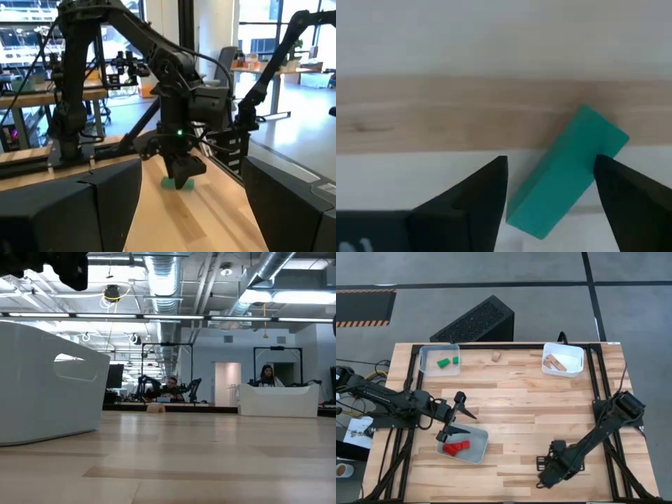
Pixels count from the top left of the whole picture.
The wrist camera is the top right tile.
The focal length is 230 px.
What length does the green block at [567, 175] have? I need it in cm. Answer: Best guess, 7.0 cm.
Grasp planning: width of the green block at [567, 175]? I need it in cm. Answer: About 2.6 cm.
